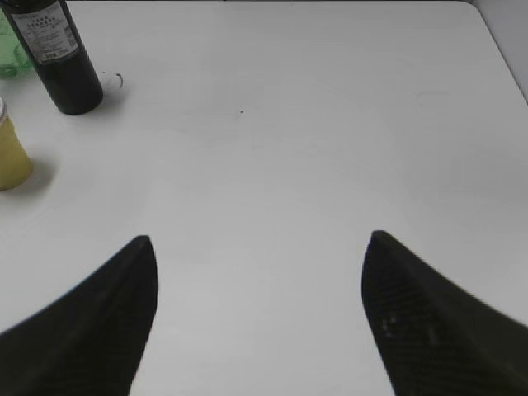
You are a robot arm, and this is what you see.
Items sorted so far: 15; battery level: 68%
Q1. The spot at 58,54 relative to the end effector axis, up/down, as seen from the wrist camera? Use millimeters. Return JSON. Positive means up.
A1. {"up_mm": 19}

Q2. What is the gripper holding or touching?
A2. The gripper isn't holding anything.

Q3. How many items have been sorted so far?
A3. 15 items

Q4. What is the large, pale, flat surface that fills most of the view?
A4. A white table top

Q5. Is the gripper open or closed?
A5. The gripper is open.

